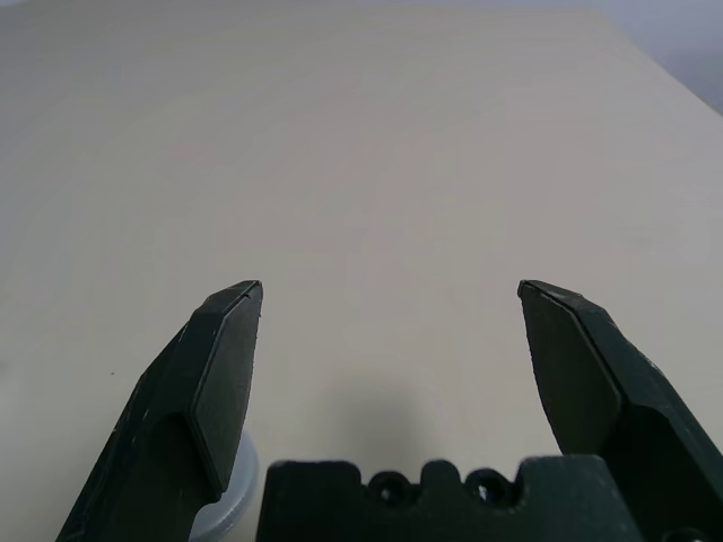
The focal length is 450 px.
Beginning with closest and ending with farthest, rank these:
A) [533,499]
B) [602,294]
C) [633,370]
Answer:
[533,499] → [633,370] → [602,294]

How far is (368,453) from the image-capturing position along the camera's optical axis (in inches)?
6.53

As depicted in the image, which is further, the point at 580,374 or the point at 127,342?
the point at 127,342

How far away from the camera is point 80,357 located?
202mm

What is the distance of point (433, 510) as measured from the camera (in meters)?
0.056

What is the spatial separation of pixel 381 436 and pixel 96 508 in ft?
0.403

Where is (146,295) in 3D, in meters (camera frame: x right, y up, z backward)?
(-0.107, -0.013, -0.230)

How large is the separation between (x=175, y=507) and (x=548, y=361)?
85 millimetres

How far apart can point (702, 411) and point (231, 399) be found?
0.606ft

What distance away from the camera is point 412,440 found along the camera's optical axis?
169 mm

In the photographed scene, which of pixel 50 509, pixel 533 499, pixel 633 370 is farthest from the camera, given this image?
pixel 50 509

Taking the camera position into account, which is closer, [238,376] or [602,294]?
[238,376]

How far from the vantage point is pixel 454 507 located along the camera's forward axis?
56 mm

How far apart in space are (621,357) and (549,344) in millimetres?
22

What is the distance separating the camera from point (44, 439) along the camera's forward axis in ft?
0.570

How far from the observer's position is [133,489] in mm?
66

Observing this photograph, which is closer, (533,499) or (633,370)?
(533,499)

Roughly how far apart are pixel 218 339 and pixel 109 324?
0.153 m

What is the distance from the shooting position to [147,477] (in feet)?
0.230

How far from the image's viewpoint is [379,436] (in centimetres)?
17.1

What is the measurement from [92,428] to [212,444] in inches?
4.89

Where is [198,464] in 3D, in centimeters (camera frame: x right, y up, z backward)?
(-3.0, -3.7, -8.5)

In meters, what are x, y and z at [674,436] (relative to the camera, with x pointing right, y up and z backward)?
(0.051, -0.026, -0.070)
